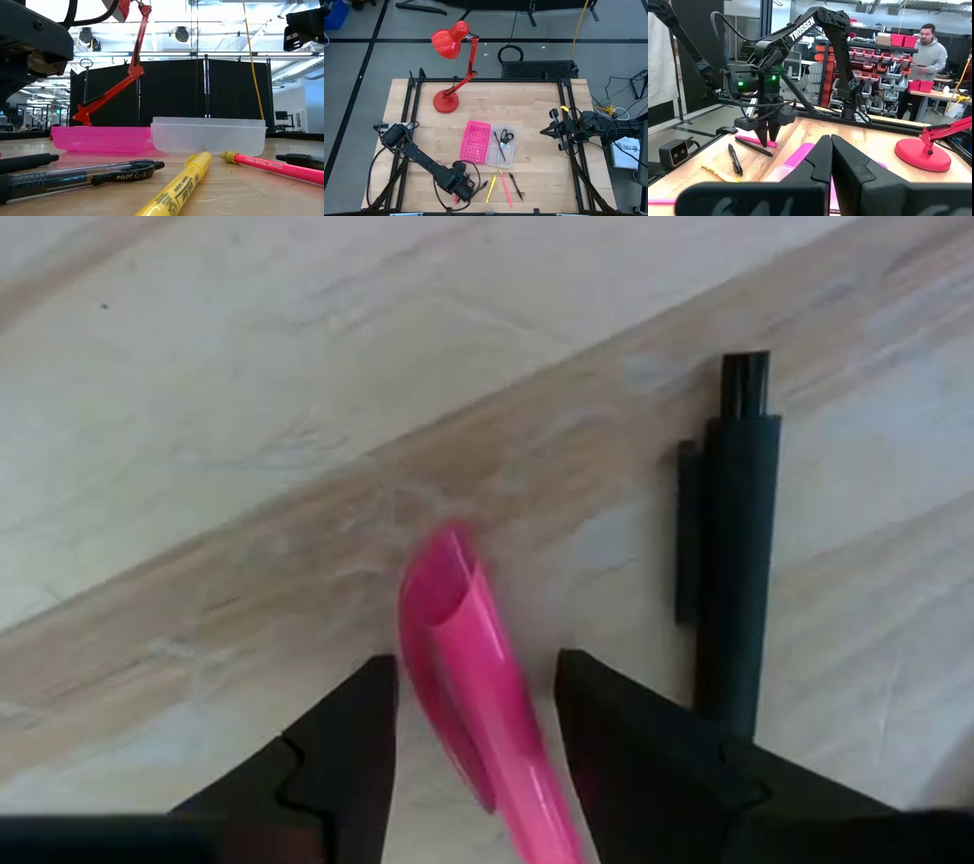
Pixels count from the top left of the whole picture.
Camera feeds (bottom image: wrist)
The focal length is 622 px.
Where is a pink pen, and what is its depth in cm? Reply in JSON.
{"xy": [465, 666], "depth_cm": 9.5}
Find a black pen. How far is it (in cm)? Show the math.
Location: (734, 529)
Edge pixels: (676, 540), (771, 548)
Size in the image = √((771 - 676)² + (548 - 540)²) = 95 px
True size ≈ 1.3 cm
Distance from the camera = focal length · true size / size in the image = 622 · 1.3 / 95 = 8.5 cm
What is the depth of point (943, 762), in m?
0.102
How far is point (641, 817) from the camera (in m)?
0.076
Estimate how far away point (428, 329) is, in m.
0.083
